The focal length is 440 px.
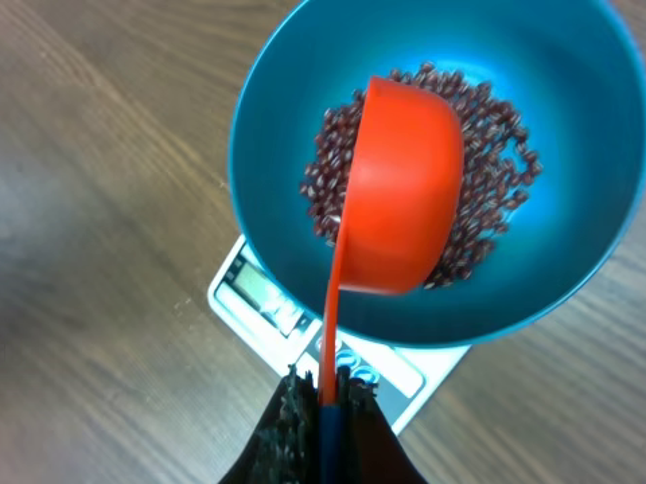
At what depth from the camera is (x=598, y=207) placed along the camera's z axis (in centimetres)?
16.7

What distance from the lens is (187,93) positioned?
0.341 metres

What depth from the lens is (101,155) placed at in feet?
1.196

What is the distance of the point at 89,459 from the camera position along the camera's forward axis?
33.9 centimetres

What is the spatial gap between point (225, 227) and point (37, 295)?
18.9cm

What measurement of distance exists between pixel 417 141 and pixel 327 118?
0.148 metres

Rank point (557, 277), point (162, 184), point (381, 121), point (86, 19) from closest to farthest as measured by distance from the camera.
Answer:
point (381, 121)
point (557, 277)
point (162, 184)
point (86, 19)

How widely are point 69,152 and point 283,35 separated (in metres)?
0.266

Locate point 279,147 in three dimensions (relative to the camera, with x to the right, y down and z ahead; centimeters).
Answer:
(-2.3, -5.0, 22.9)

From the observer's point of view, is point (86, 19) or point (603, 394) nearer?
point (603, 394)

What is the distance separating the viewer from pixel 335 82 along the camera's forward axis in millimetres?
238

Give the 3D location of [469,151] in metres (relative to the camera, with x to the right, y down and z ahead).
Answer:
(0.075, -0.046, 0.220)

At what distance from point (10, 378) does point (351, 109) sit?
14.34 inches

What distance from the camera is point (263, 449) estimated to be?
0.063 meters

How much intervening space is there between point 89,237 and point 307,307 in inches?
10.17

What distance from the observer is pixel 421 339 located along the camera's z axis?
0.170m

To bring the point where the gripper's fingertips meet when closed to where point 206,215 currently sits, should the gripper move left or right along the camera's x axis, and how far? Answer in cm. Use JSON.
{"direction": "left", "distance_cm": 8.8}

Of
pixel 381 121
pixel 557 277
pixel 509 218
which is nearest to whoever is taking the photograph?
pixel 381 121

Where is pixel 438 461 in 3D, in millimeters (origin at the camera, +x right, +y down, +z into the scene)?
(68, 129, 253)

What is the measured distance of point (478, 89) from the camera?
0.738ft

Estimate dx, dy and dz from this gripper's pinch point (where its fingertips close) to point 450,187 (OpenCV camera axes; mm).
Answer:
(28, -48, 11)

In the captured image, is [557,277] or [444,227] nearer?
[444,227]

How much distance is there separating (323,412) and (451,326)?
119mm

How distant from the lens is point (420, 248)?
0.108 metres

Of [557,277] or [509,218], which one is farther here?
[509,218]

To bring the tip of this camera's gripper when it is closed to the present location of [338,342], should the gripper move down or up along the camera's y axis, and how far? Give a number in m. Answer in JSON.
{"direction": "down", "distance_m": 0.025}

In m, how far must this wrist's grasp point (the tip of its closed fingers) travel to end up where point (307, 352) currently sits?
0.177
